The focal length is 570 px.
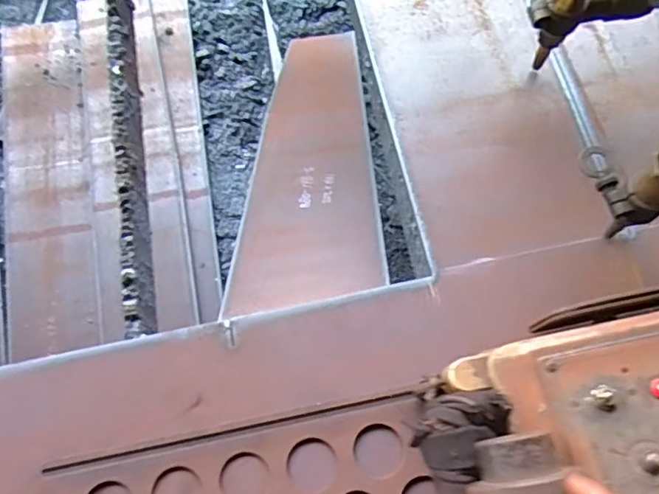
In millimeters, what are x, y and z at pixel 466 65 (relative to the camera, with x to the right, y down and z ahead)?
(157, -207, 648)

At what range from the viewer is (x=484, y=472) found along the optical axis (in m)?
0.372

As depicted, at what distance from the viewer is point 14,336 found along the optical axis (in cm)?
127.2

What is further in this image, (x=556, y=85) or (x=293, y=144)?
(x=293, y=144)

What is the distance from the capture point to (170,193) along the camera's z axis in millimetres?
1366

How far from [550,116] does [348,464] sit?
42.2 centimetres

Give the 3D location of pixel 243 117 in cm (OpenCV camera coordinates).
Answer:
(-22.8, -34.5, 151.1)

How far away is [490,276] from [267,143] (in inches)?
22.72

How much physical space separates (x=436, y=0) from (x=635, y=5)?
0.230 m

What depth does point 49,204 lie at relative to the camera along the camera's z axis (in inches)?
54.70

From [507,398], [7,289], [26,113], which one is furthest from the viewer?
[26,113]

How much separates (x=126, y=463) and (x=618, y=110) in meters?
0.618

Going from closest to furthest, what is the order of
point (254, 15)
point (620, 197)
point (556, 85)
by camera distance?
point (620, 197) → point (556, 85) → point (254, 15)

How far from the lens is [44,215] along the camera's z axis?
54.34 inches

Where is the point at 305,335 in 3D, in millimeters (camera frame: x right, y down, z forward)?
(-22, 85, 540)

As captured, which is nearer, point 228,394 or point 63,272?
point 228,394

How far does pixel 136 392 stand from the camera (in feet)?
1.742

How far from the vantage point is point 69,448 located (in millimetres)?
512

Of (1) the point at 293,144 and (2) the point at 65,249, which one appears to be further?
(2) the point at 65,249

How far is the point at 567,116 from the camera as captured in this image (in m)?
0.617

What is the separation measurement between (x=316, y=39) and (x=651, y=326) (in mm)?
1333

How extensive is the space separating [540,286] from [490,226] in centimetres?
7.7

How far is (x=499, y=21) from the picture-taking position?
0.671 meters
